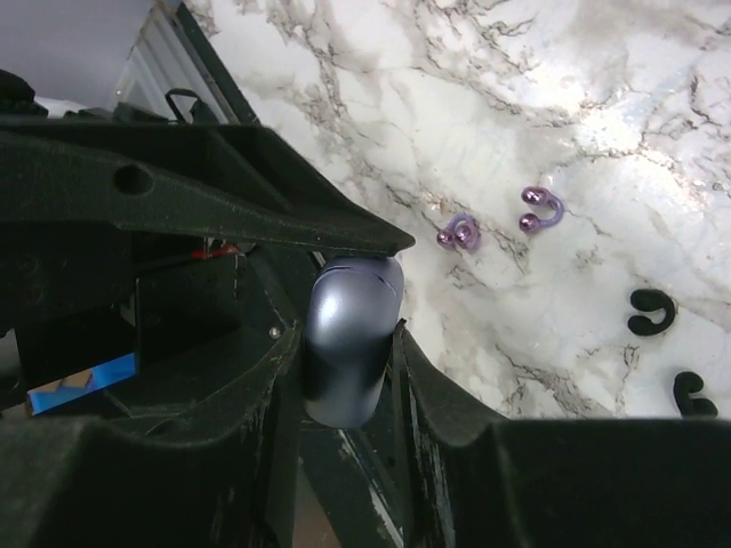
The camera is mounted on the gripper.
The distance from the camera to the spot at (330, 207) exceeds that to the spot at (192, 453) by 102 mm.
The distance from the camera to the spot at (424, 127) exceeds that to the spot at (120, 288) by 186 mm.
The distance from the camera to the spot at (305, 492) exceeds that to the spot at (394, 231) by 260 mm.
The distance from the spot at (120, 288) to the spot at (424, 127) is 256 mm.
